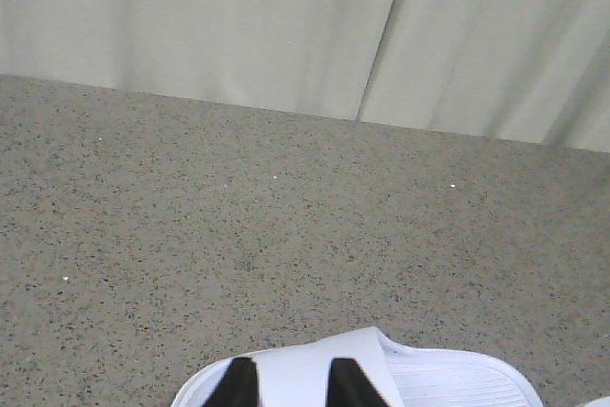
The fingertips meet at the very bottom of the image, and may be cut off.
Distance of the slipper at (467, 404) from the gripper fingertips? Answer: About 24.9 cm.
